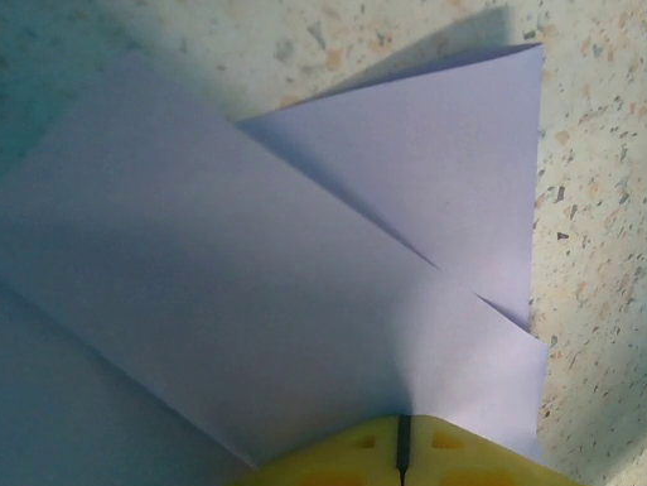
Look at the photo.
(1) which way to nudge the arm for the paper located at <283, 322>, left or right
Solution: left
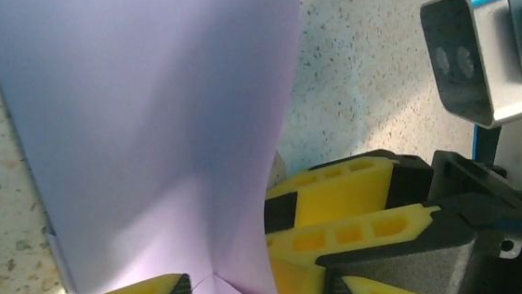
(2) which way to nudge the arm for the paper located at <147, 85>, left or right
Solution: left
